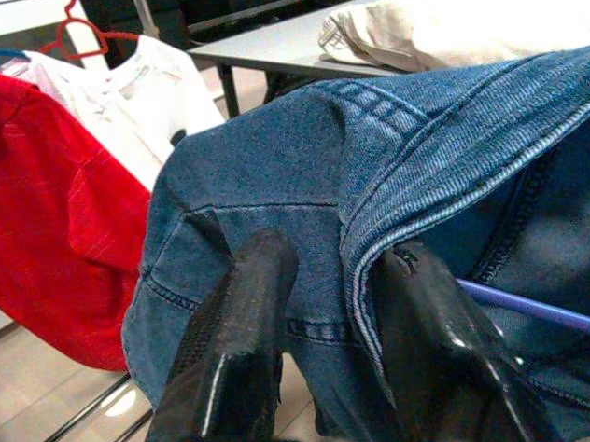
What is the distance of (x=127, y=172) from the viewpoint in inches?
21.70

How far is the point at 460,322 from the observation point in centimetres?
6.1

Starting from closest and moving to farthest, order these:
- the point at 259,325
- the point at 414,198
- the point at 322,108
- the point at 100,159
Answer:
the point at 259,325
the point at 414,198
the point at 322,108
the point at 100,159

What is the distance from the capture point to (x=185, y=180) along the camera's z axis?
0.156 metres

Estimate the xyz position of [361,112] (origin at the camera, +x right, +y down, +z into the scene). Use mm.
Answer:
(18, -29, 103)

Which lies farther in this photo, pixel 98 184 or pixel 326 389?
pixel 98 184

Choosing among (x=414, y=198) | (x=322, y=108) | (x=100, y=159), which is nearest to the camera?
(x=414, y=198)

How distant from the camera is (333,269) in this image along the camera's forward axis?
11.2 centimetres

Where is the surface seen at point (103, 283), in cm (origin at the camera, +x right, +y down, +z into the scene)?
(-33.9, 11.0, 67.0)

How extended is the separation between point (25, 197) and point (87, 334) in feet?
1.033

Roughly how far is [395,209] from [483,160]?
21 mm

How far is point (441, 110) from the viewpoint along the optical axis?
0.092 meters

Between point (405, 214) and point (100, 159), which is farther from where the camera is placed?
point (100, 159)

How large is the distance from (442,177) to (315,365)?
0.244 ft

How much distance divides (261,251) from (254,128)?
0.205 ft

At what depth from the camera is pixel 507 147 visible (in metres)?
0.080

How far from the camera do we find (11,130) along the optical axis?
0.489 metres

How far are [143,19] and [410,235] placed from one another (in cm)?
70.8

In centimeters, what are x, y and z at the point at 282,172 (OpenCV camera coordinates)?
(-0.4, -1.6, 12.5)

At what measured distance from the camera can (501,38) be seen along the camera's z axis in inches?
16.62

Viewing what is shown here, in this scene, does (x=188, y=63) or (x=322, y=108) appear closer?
(x=322, y=108)

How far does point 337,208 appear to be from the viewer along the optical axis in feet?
0.355

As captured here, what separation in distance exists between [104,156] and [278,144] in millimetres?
482
